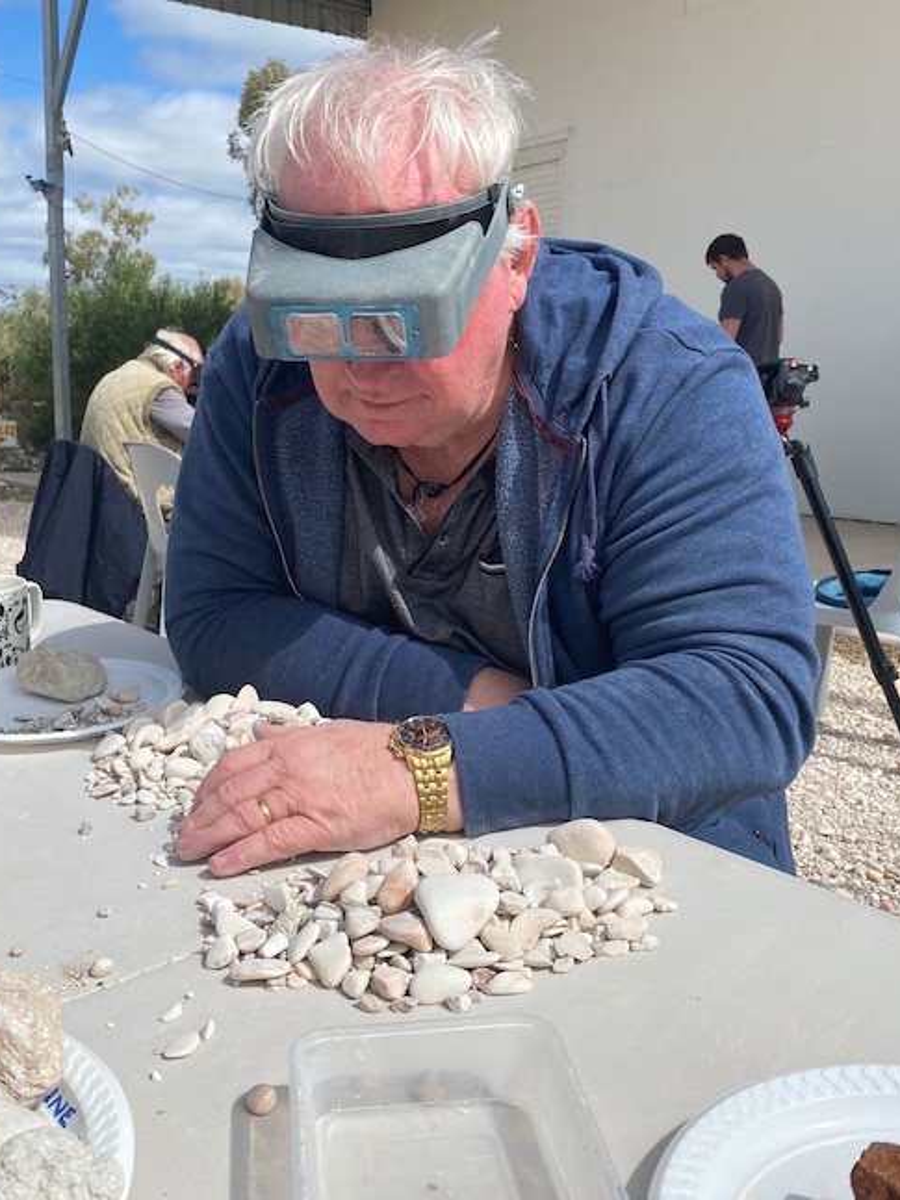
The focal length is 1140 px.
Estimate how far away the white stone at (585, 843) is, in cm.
108.0
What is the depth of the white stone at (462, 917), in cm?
94.4
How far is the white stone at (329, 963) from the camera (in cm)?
92.1
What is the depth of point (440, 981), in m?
0.891
